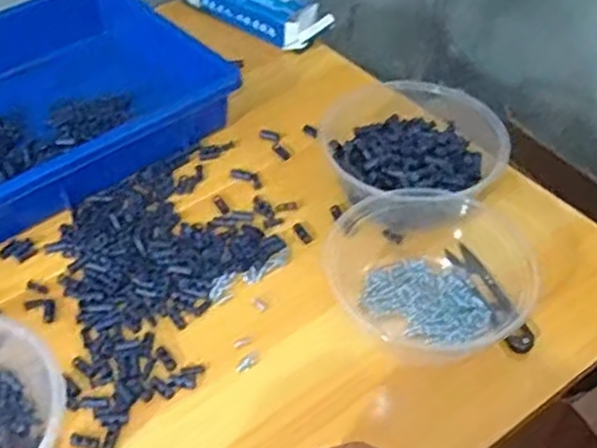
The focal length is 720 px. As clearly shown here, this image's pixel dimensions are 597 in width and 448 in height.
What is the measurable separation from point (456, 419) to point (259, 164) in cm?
27.4

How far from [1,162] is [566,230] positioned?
470mm

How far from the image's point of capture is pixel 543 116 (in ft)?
3.586

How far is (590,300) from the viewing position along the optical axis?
0.530 meters

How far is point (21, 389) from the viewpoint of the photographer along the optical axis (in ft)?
1.511

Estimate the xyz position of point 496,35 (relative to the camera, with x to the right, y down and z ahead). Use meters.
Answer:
(0.287, -0.274, 1.080)

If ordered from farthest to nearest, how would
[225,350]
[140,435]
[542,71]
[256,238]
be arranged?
[542,71]
[256,238]
[225,350]
[140,435]

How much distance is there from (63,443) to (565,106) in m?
0.867

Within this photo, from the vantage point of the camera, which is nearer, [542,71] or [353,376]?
[353,376]

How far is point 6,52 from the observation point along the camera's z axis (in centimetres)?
72.1

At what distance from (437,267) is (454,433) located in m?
0.119

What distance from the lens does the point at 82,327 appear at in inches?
19.93

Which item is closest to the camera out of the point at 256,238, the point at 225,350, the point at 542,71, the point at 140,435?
the point at 140,435

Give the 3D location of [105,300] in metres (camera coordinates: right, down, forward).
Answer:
(-0.142, 0.056, 0.520)

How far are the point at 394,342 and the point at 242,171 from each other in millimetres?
210

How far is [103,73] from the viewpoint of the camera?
746 millimetres

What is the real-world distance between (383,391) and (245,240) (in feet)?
0.517

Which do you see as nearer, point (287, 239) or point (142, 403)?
point (142, 403)

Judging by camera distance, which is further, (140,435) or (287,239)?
(287,239)

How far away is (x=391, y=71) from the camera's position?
3.847ft

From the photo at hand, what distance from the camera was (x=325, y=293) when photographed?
52.2cm

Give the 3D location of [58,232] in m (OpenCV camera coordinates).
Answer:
(-0.194, 0.007, 0.571)

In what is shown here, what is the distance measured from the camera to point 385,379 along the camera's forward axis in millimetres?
492
